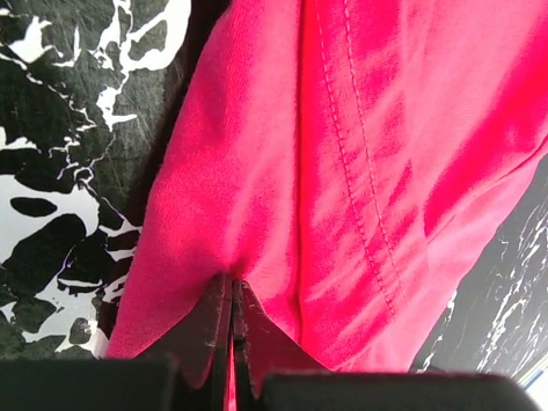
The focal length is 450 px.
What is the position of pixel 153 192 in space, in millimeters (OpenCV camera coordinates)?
(-31, -3, 114)

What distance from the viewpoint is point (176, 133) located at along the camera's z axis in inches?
4.38

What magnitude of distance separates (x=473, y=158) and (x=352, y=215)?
0.261 ft

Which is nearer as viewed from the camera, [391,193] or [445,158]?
[391,193]

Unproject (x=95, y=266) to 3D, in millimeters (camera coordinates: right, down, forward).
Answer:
(-48, 16, 116)

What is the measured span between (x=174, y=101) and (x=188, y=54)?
0.037ft

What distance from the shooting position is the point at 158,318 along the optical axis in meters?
0.128

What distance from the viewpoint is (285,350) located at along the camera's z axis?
0.276 feet

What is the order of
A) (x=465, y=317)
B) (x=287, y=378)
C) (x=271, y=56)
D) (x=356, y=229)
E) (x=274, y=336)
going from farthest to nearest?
(x=465, y=317) → (x=356, y=229) → (x=271, y=56) → (x=274, y=336) → (x=287, y=378)

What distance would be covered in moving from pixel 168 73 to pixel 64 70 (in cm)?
2.4

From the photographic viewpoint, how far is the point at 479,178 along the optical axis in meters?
0.200

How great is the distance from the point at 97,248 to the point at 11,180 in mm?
29

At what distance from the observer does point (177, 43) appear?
0.344 ft

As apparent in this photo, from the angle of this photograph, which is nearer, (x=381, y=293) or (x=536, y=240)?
(x=381, y=293)

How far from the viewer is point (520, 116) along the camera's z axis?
203mm

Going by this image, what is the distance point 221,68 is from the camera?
0.353ft

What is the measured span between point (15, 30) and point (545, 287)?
51.2 centimetres

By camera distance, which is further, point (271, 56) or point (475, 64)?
point (475, 64)

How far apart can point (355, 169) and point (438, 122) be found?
0.057 metres

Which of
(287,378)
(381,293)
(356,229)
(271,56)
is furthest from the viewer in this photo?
(381,293)

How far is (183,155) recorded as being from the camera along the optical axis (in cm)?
11.2

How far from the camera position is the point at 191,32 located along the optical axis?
0.106m

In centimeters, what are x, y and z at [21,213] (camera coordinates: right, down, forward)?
(-5.7, 0.2, 9.8)
